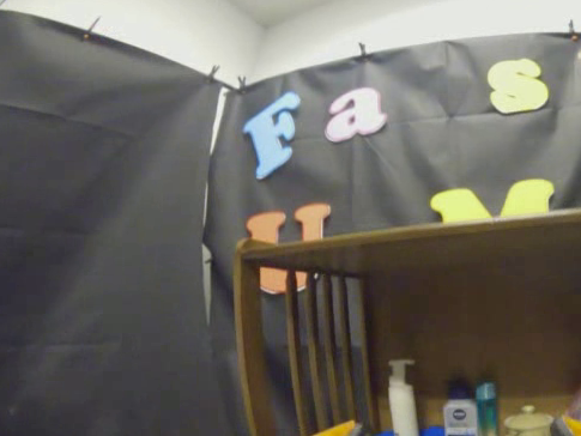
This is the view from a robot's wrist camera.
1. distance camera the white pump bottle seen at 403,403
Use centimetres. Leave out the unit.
55.0
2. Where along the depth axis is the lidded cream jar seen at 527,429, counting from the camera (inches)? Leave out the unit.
16.4
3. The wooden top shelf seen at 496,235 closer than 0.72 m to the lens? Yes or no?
yes
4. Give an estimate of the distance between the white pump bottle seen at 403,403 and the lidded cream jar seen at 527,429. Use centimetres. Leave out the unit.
21.4
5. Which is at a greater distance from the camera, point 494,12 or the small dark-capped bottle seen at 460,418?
point 494,12
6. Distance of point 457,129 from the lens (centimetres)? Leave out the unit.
106.3
